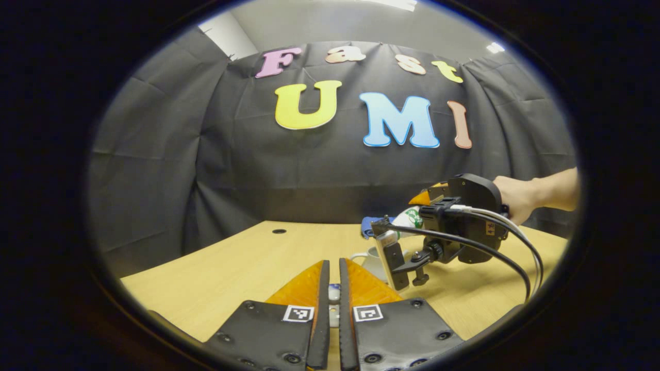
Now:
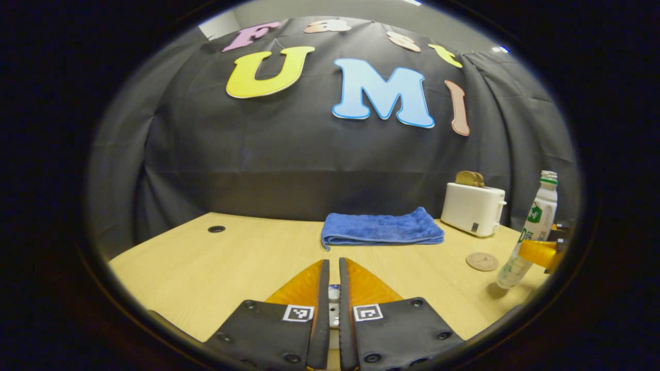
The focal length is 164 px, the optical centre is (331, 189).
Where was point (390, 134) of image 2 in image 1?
[406, 155]
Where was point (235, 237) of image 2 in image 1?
[295, 237]
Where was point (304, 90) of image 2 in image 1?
[340, 122]
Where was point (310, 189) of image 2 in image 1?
[350, 200]
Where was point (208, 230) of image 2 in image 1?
[272, 232]
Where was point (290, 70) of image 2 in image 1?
[327, 105]
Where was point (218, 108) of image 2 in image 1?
[270, 136]
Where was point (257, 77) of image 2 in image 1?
[300, 110]
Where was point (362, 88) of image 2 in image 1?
[383, 120]
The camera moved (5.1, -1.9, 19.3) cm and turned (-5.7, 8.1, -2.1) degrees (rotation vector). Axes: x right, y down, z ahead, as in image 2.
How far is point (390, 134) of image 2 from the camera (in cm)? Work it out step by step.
In image 1: (406, 155)
Lens distortion: too large to triangulate
Depth ~ 49.8 cm
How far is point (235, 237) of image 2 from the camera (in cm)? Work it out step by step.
In image 1: (295, 237)
Lens distortion: too large to triangulate
Depth ~ 39.3 cm
